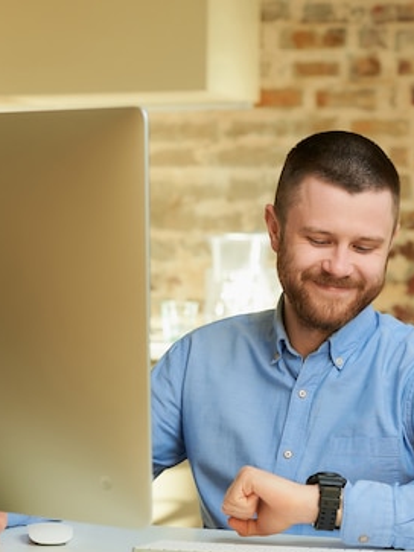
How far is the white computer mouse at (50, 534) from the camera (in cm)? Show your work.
Edges: (26, 534), (73, 534)
Physical size ≈ 6.1 cm
Size in pixels = 73 - 26 = 47 px
Focal length ≈ 1420 px
Depth = focal length · physical size / size in pixels = 1420 · 6.1 / 47 = 184.3 cm
